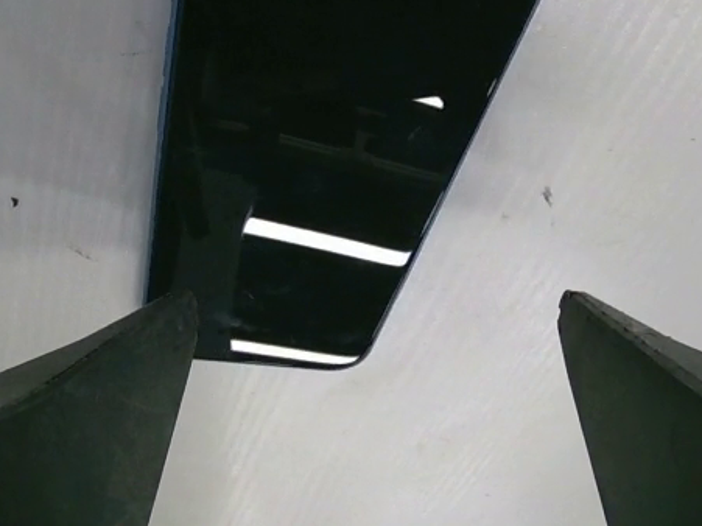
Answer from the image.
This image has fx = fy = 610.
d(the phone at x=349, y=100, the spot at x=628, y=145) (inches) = 3.2
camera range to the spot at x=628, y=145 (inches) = 6.4
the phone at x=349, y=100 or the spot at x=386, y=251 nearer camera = phone at x=349, y=100
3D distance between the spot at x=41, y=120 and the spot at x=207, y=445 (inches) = 5.7
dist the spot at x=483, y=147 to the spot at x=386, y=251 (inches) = 1.6
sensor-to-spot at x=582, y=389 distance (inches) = 5.2
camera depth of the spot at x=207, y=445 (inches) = 9.4
